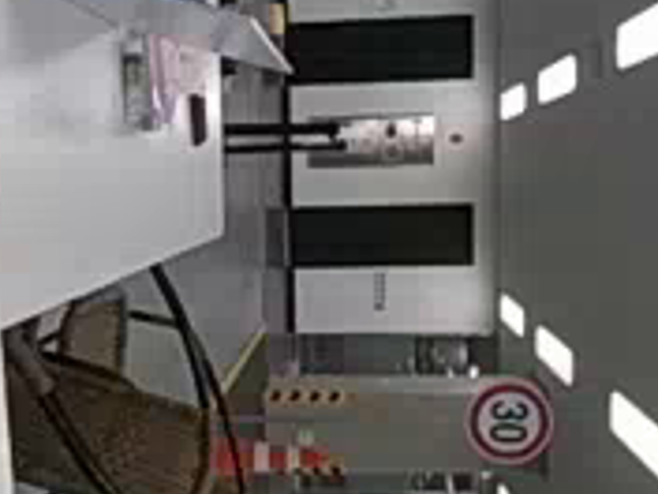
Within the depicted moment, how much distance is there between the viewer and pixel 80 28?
91.5 centimetres

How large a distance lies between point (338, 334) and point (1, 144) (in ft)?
30.461

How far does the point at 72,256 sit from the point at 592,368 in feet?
18.232

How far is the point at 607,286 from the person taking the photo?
556.9 centimetres

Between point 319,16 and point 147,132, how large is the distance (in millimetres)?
8469

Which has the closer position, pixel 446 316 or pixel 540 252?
pixel 540 252

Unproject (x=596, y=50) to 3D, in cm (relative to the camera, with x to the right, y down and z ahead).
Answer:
(184.4, -136.7, 585.2)

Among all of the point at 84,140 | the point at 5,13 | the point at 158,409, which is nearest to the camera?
the point at 5,13

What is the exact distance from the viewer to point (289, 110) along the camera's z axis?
374.21 inches

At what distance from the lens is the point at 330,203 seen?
9662mm

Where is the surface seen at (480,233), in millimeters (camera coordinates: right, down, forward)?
(1722, -146, 9581)

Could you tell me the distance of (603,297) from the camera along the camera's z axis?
5689mm

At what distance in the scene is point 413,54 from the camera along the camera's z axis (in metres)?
9.300

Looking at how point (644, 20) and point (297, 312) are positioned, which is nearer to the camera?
point (644, 20)

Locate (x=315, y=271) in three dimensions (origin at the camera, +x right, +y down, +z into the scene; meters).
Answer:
(-0.184, 0.297, 9.797)

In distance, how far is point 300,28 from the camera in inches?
367.34

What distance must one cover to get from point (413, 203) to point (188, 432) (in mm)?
8322

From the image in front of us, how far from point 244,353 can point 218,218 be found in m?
5.454

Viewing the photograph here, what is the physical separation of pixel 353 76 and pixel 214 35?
28.481 ft

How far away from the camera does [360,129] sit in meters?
9.488

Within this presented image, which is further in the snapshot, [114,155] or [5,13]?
[114,155]

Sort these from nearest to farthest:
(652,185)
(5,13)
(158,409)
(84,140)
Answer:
(5,13), (84,140), (158,409), (652,185)

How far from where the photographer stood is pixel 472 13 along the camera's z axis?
30.026ft
